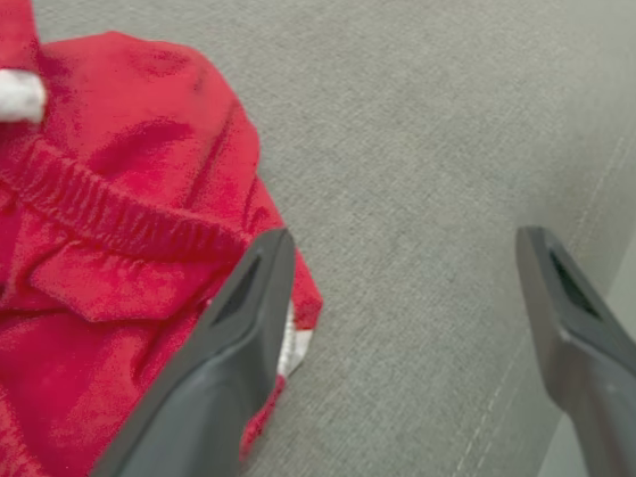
* **camera depth of the point at (19, 296):** 16.9 centimetres
* **the point at (71, 322) vs the point at (625, 376) nearer:** The point at (625, 376)
* **the point at (19, 296) / the point at (13, 150) distance:** 4.0 centimetres
